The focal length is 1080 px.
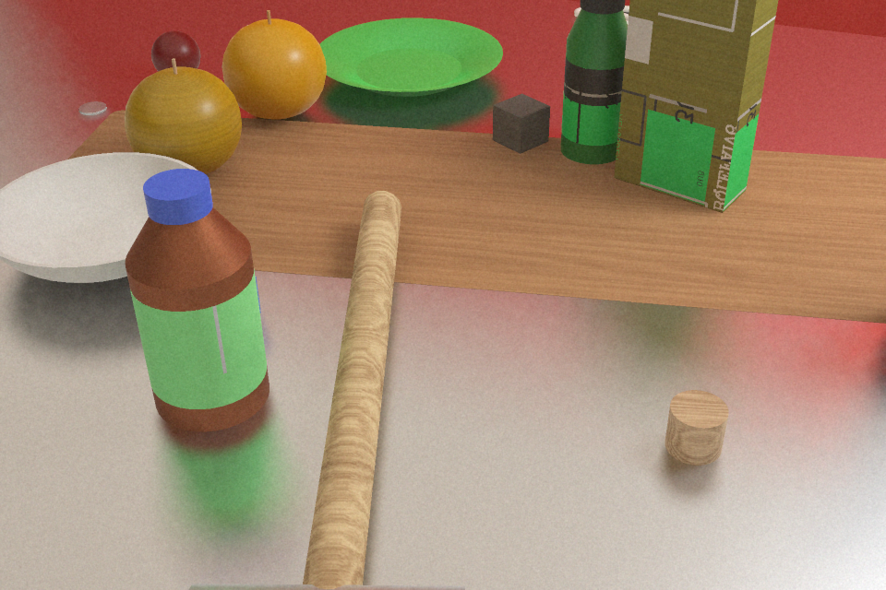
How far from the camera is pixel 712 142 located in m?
0.693

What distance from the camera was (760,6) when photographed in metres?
0.639

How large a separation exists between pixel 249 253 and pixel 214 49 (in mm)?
492

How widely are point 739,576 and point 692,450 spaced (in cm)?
7.0

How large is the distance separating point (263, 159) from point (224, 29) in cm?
26.5

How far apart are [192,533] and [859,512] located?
305 millimetres

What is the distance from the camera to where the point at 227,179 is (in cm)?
76.0

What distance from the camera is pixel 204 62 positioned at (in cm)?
93.3

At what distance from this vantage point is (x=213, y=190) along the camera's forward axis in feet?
2.453

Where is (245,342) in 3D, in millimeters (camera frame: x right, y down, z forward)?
(-97, 23, 530)

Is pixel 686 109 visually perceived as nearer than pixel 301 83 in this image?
Yes

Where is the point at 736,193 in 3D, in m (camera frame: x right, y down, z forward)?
(0.197, -0.068, 0.723)

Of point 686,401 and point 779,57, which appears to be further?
point 779,57

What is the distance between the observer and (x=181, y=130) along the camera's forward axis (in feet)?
2.347

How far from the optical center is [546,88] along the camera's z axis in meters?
0.881

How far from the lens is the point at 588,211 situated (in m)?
0.718

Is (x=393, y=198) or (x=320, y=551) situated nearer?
(x=320, y=551)
